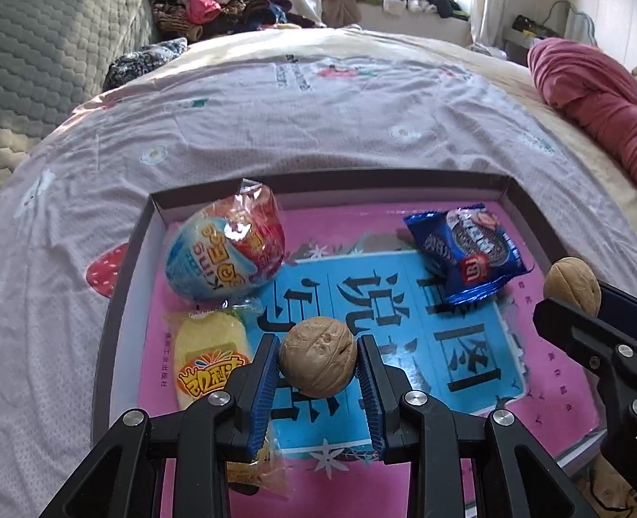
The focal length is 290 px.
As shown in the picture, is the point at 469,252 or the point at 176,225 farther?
the point at 176,225

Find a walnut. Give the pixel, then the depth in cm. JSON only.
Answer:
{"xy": [318, 357], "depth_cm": 10.2}

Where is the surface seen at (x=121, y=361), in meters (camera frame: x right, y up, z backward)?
(-0.110, -0.056, -0.129)

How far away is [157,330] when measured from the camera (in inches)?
6.13

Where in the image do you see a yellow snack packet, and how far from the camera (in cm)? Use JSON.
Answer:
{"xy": [207, 359], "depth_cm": 12.2}

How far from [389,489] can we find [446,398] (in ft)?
0.19

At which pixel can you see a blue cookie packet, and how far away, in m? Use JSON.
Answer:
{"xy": [467, 250], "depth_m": 0.164}

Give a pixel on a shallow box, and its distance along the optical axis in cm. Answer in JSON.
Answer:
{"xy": [136, 265], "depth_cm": 16.4}

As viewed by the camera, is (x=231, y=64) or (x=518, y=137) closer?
(x=518, y=137)

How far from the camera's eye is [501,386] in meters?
0.13

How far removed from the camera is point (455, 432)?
0.200ft

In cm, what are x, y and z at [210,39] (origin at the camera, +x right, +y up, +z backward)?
(-51.9, 105.7, -103.8)

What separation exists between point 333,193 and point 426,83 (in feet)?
1.26

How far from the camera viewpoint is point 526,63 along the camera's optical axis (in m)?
1.73

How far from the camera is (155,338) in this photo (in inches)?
6.01

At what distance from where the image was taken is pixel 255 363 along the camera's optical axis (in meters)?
0.10

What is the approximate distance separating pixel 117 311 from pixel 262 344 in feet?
0.33

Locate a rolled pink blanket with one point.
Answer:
(609, 118)

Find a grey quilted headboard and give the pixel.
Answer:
(18, 66)

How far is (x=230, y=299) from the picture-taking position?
153 millimetres

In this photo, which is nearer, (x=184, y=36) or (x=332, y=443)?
(x=332, y=443)

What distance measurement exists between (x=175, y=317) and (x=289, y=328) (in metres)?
0.07

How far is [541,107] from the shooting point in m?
0.50
